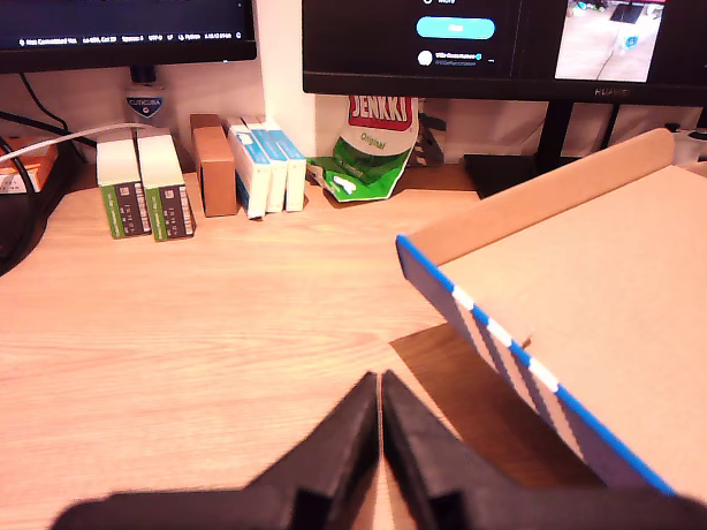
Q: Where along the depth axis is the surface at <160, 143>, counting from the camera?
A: 49.1 cm
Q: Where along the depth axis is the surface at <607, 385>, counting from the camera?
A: 20.3 cm
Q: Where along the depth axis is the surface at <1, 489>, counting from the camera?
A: 24.0 cm
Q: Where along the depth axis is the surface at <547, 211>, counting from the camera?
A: 28.8 cm
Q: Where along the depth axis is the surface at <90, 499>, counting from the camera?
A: 23.7 cm
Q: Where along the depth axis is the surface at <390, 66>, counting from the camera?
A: 46.1 cm
